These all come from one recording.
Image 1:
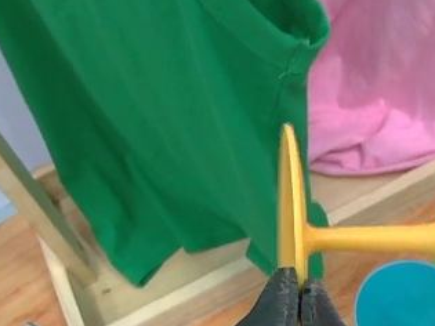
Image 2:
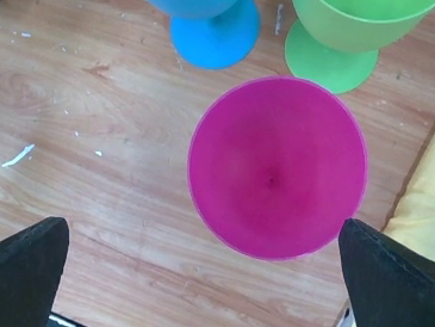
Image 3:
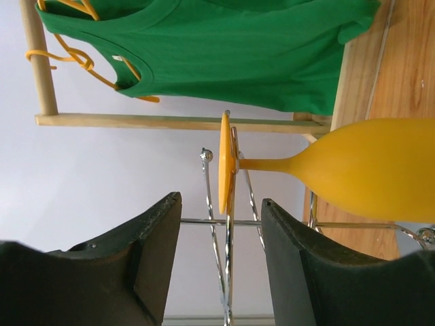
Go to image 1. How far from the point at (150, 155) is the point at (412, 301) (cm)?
Just about 26 cm.

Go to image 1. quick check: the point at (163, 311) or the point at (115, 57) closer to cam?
The point at (115, 57) is closer.

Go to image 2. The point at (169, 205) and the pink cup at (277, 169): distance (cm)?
The distance is about 11 cm.

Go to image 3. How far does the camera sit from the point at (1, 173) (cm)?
The point at (1, 173) sits about 69 cm away.

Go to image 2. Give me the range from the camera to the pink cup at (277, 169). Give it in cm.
About 31 cm from the camera.

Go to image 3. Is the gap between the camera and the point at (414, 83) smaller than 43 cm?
Yes.

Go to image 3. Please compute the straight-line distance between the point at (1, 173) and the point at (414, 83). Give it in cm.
Estimated: 90 cm.

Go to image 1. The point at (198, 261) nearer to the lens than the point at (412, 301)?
No.

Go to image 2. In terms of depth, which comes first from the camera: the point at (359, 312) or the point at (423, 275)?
The point at (423, 275) is nearer.

